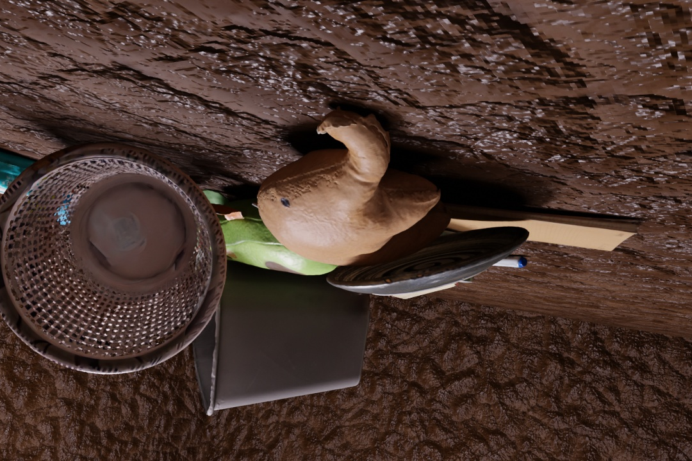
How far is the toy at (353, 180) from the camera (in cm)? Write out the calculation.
Edges: (324, 118), (433, 240)
Physical size ≈ 12.4 cm
Size in the image = √((433 − 324)² + (240 − 118)²) = 164 px
Focal length ≈ 590 px
Depth = focal length × physical size ÷ size in the image = 590 × 12.4 ÷ 164 = 44.6 cm
